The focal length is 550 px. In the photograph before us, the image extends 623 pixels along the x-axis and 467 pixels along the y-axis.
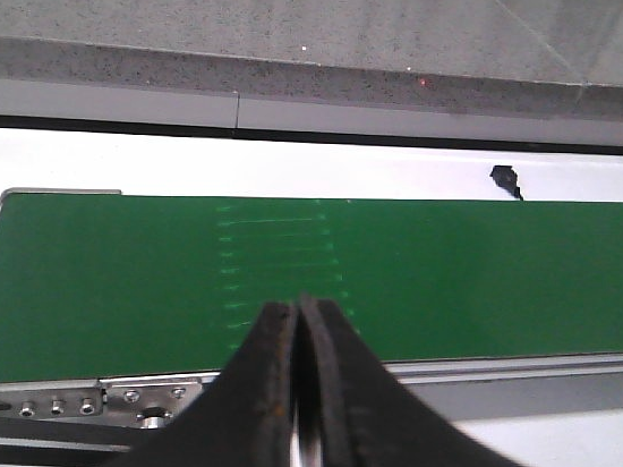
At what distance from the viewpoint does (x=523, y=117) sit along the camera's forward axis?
0.643 metres

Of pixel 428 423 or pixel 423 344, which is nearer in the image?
pixel 428 423

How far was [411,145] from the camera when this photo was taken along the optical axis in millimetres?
663

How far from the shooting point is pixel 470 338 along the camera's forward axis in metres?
0.356

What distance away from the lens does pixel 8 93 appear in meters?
0.528

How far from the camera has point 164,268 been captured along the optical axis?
1.164 feet

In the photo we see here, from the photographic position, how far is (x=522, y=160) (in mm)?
664

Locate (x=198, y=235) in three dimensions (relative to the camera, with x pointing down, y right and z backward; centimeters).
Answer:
(0.1, -7.8, -38.2)

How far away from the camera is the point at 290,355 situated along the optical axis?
9.4cm

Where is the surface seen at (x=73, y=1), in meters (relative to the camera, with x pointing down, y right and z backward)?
(-0.238, -0.245, -0.558)

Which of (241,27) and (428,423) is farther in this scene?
(241,27)

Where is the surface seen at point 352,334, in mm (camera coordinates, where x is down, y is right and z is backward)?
(18, 7, -100)

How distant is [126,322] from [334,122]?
0.367 m

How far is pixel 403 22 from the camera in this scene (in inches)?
26.45

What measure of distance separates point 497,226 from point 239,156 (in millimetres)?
267

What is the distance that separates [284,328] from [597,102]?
2.123 feet

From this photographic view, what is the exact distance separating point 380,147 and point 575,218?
232 mm

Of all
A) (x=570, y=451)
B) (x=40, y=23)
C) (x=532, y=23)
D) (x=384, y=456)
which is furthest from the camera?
(x=532, y=23)

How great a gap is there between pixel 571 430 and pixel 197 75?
17.05 inches

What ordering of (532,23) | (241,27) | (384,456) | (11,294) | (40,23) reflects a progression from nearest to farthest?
(384,456) < (11,294) < (40,23) < (241,27) < (532,23)

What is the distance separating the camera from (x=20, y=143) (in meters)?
0.528

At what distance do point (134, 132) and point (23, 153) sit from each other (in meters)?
0.112

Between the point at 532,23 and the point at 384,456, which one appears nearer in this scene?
the point at 384,456
